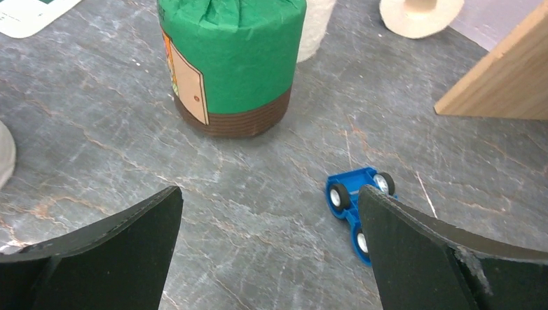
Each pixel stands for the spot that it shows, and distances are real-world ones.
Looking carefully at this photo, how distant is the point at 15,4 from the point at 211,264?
0.362 m

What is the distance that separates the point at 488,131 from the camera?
1.254 feet

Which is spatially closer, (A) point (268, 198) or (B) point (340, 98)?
(A) point (268, 198)

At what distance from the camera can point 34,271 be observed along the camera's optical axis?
0.187ft

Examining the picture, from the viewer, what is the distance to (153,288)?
4.46 inches

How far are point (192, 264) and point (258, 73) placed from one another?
0.523 feet

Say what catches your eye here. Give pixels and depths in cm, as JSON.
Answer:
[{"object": "grey table", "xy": [104, 122], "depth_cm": 28.8}]

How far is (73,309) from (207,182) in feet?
0.691

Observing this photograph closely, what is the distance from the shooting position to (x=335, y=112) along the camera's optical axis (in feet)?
1.142

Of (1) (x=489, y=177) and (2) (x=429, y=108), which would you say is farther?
(2) (x=429, y=108)

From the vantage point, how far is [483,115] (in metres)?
0.391

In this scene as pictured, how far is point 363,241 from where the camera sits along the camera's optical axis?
243 millimetres

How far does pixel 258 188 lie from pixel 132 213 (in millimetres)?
185

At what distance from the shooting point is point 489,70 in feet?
1.025

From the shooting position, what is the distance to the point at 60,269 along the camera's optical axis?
0.064 metres

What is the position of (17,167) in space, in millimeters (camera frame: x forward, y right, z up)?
(252, -217, -11)

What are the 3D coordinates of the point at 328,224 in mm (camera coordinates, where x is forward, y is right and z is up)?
(280, 50, -64)

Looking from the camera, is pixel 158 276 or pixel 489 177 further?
pixel 489 177
